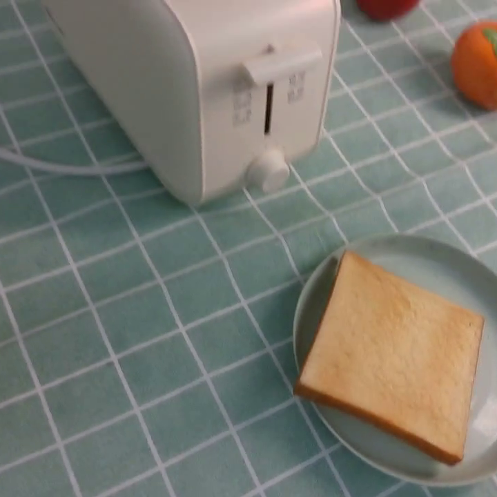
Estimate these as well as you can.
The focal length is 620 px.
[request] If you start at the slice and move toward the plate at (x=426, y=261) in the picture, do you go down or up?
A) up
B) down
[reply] A) up
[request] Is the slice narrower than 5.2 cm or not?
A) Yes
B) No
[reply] B) No
